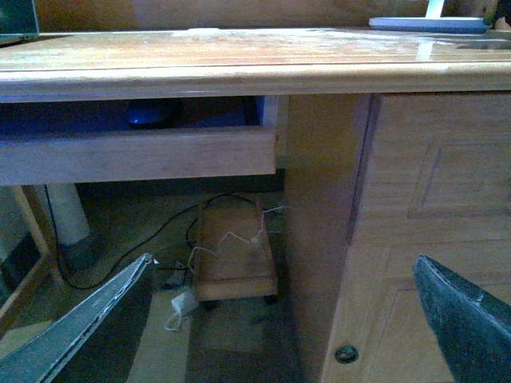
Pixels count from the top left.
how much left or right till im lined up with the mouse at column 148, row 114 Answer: Left by 11.6 cm
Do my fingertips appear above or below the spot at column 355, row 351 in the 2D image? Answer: Above
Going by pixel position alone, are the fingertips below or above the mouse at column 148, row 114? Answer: Below
